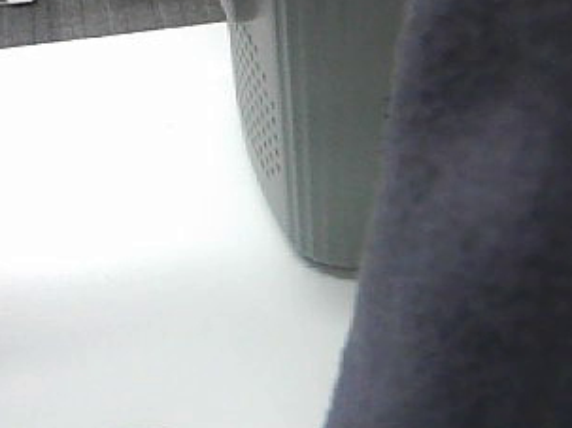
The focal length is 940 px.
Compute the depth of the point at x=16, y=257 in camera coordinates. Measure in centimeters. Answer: roughly 47.6 centimeters
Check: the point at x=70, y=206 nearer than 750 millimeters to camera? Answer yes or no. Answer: yes
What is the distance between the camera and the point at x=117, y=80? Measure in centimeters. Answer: roughly 56.9 centimeters
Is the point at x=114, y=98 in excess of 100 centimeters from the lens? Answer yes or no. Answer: no
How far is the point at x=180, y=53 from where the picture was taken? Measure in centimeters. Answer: roughly 58.4 centimeters
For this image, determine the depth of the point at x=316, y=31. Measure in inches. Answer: roughly 14.0 inches
